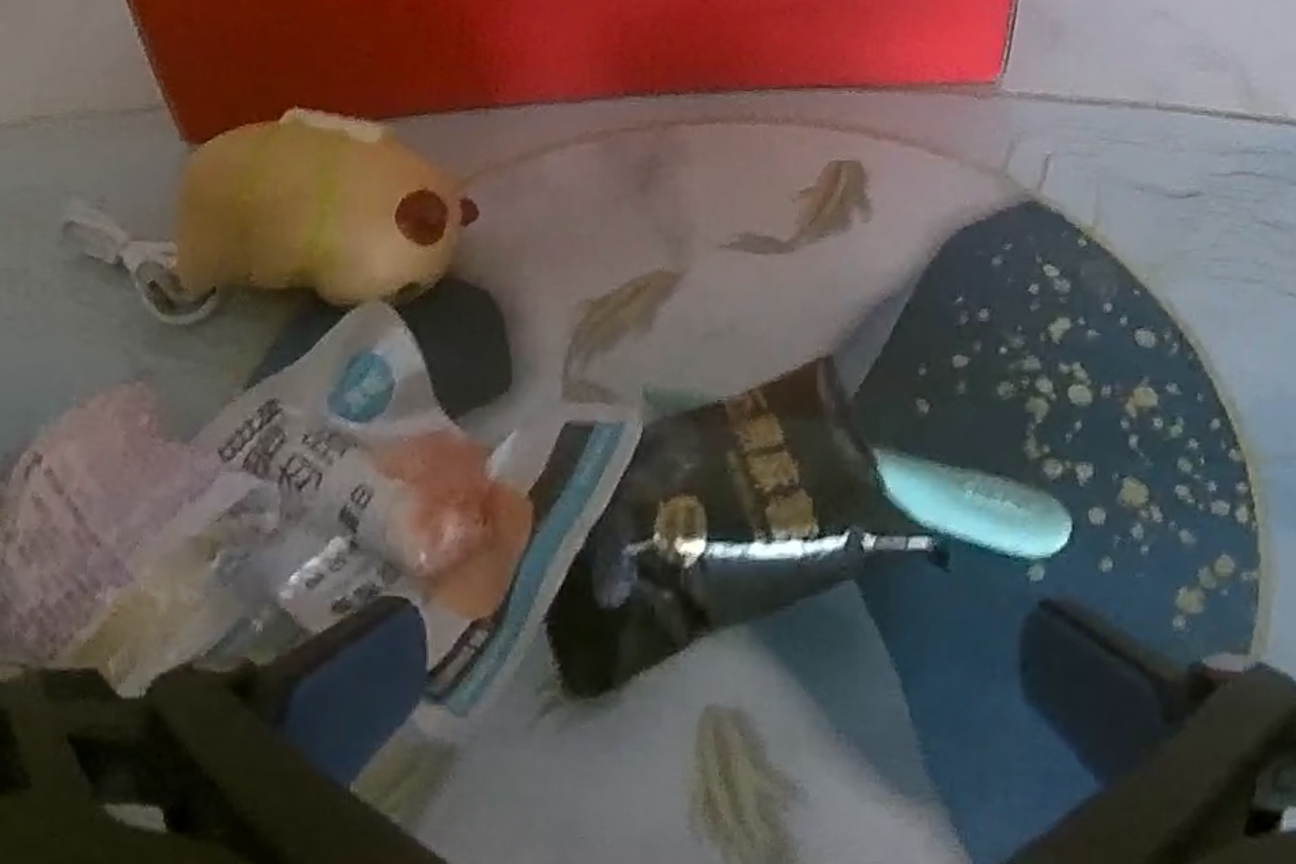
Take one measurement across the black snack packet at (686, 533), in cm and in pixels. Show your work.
Real size ≈ 5.9 cm
Opposite edges: (564, 585), (872, 456)
Size in pixels = √((872 - 564)² + (585 - 456)²) = 334 px
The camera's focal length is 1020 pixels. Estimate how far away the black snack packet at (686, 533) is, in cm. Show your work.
Distance = focal length × real size / size in pixels = 1020 × 5.9 / 334 = 18.0 cm
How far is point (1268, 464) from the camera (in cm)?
21.6
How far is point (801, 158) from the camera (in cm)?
29.2
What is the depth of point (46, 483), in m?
0.168
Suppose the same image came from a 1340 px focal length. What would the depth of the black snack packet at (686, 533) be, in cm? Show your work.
Distance = focal length × real size / size in pixels = 1340 × 5.9 / 334 = 23.7 cm
